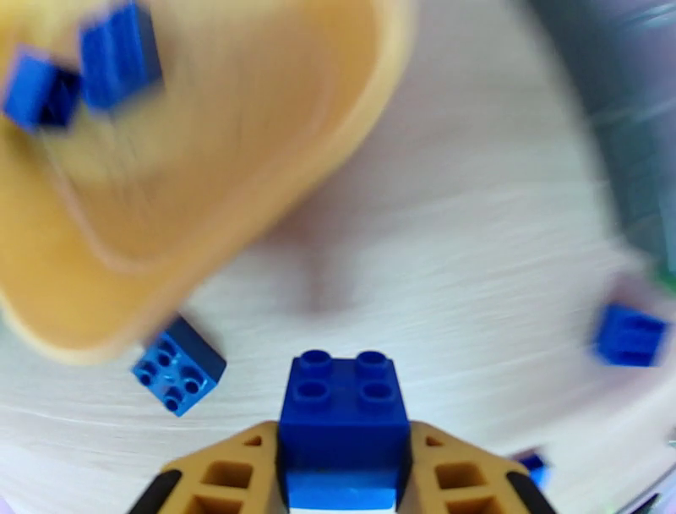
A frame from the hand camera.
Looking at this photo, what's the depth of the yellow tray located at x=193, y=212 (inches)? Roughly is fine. 5
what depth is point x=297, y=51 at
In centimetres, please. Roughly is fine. 12
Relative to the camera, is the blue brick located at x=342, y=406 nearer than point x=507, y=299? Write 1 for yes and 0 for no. 1
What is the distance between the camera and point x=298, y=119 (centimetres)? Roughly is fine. 13
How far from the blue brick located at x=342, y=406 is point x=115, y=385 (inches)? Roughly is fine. 6
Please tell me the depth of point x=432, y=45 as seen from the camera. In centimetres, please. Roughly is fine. 13
